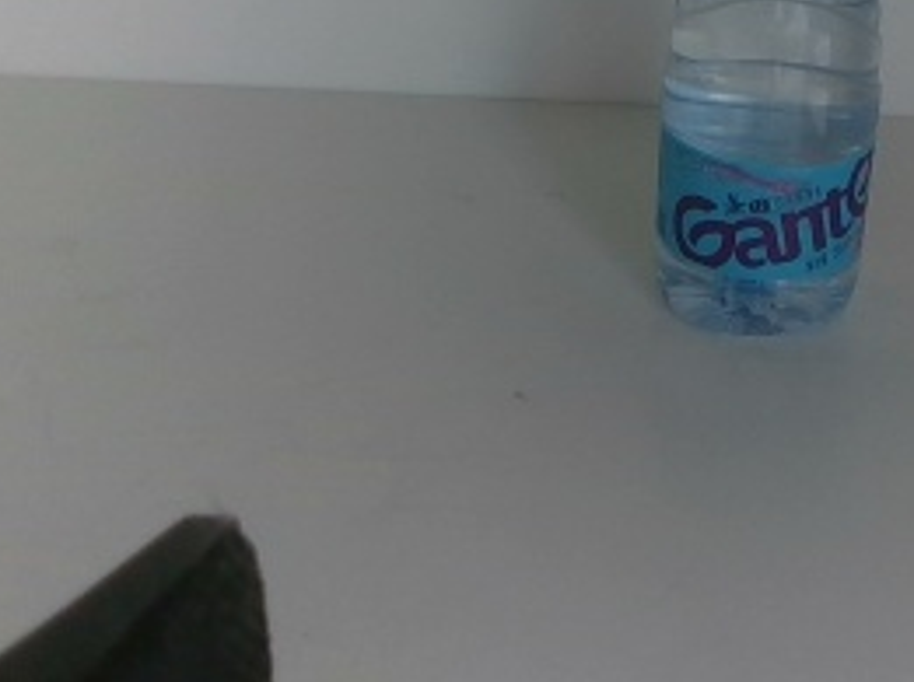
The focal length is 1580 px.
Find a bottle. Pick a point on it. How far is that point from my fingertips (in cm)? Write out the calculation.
Where the fingertips would meet: at (758, 618), depth ≈ 11.9 cm
Bottle: at (779, 12), depth ≈ 46.8 cm
Ahead = object depth - fingertip depth = 46.8 - 11.9 = 34.9 cm
Right of the fingertips ≈ 2.5 cm
Down from the fingertips ≈ -8.6 cm
Distance = √(ahead² + right² + down²) = √(34.9² + 2.5² + (-8.6)²) = 36.0 cm
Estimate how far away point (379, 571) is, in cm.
39.3
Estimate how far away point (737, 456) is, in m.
0.449
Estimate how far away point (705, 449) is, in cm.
45.1
